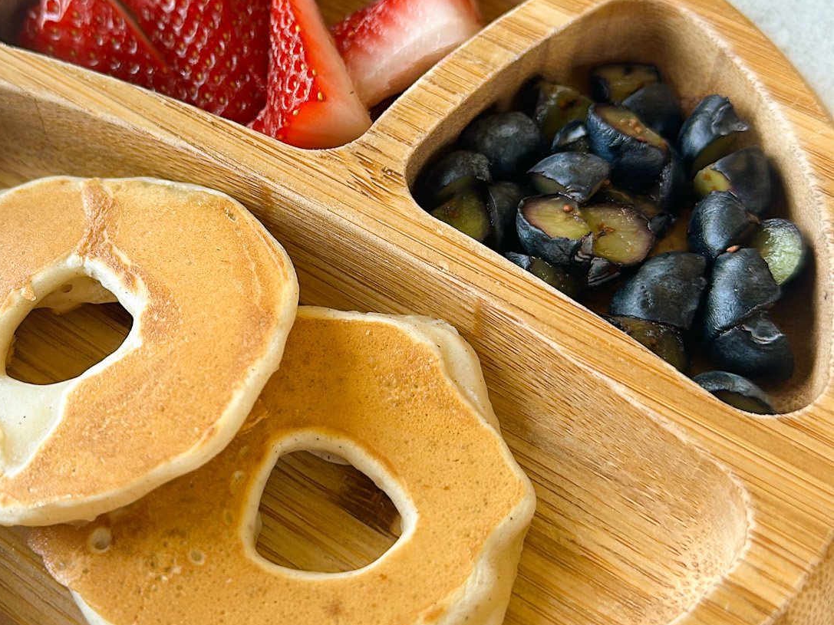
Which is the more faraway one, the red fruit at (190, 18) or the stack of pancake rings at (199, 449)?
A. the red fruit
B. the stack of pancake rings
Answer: A
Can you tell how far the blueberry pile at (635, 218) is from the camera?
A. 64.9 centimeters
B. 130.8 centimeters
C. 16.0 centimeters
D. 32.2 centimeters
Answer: D
